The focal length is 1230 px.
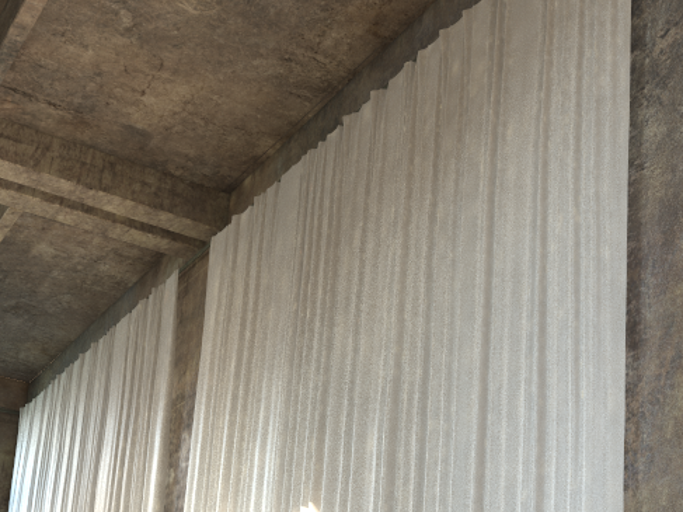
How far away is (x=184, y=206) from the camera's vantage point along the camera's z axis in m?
16.3

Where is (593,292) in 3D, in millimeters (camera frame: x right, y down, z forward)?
(1810, 269, 9067)

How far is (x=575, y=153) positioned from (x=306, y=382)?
4209mm

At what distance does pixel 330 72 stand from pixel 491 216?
4.19 meters

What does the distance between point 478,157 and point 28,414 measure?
14.1m

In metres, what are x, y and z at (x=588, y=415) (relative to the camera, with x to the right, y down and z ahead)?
(1.74, 1.11, 8.70)

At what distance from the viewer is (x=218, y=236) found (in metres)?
16.2

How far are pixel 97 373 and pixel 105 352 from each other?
1.34 feet

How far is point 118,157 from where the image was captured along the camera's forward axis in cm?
1609

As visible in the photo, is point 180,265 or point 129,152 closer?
point 129,152

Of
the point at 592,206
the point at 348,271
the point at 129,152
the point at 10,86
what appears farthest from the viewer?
the point at 129,152

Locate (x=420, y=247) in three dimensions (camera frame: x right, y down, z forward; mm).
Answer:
(711, -64, 11509)

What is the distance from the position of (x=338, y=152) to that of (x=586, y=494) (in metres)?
6.15

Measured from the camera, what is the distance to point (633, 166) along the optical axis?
9431 millimetres

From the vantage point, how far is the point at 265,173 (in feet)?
51.9

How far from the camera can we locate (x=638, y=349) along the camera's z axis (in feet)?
28.6

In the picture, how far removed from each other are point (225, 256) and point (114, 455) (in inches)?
151

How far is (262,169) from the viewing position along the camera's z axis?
52.3 feet

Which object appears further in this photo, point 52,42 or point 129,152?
point 129,152

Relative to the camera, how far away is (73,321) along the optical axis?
21018 millimetres

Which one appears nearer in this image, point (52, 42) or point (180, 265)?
point (52, 42)

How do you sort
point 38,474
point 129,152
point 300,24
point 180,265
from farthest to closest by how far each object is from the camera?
point 38,474, point 180,265, point 129,152, point 300,24

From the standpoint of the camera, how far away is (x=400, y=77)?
12858mm
